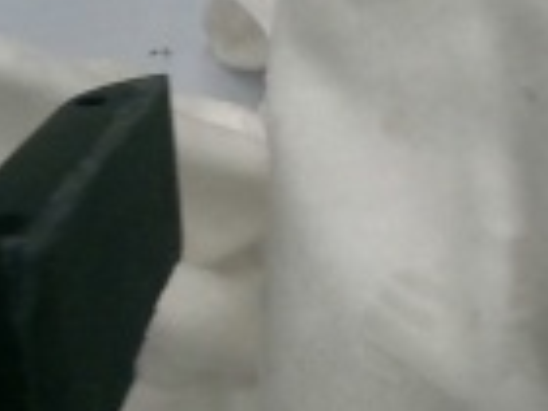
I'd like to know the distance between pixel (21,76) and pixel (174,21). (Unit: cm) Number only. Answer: 7
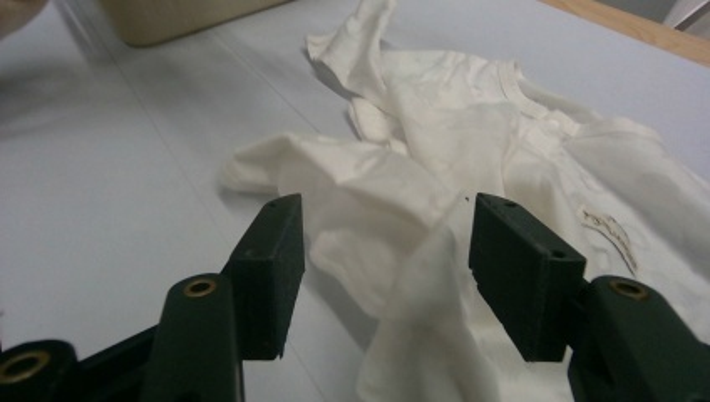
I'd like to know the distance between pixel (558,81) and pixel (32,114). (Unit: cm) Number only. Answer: 41
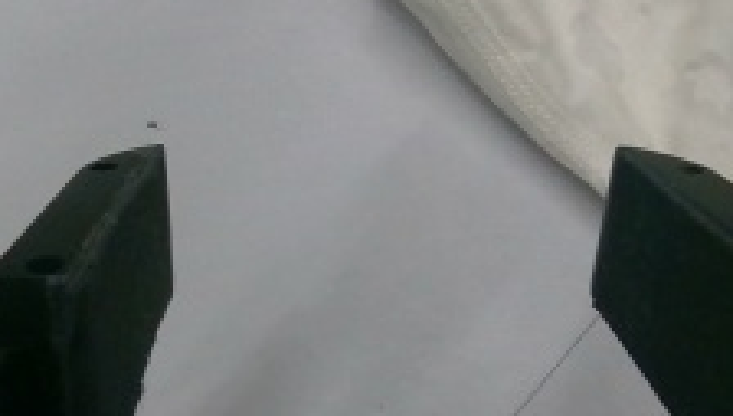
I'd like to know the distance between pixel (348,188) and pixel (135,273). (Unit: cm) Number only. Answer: 8
